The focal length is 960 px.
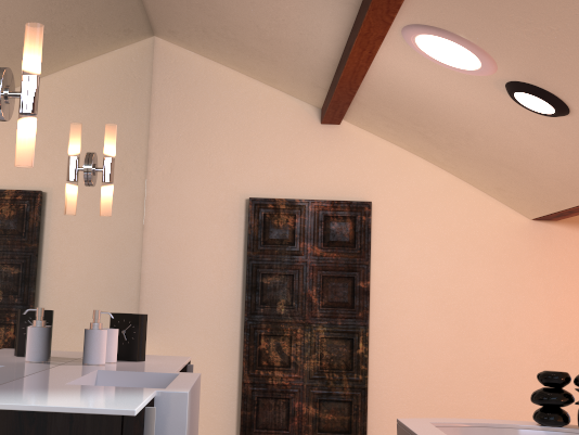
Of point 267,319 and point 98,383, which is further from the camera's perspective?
point 267,319

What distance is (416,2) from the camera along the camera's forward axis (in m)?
3.15

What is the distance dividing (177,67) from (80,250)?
7.28ft

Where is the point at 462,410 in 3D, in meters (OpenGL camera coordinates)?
(0.88, -0.99, -5.10)

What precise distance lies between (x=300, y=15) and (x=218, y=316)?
1.88 metres

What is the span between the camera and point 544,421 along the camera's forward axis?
3.69m

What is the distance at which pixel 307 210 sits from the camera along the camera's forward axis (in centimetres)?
511

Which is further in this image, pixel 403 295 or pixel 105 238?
pixel 403 295

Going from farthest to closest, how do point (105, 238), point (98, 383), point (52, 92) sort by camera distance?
point (105, 238) > point (98, 383) > point (52, 92)

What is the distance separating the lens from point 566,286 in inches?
204

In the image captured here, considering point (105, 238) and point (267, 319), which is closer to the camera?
point (105, 238)

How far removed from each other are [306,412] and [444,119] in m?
1.70

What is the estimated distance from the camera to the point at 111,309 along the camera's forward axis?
4.02 m

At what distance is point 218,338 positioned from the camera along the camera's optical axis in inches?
200

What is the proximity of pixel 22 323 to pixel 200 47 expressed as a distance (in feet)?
9.54

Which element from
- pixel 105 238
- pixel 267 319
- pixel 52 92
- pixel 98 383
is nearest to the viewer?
pixel 52 92

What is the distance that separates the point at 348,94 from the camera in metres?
4.47

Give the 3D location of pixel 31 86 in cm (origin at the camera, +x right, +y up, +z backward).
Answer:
(-58, 29, -210)

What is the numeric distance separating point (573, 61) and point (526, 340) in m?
2.42

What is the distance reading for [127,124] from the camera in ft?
14.0

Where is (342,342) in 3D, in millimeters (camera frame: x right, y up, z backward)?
(266, -642, -5042)

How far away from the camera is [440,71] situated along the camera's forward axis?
3.70m

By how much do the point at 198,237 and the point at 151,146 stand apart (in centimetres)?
56
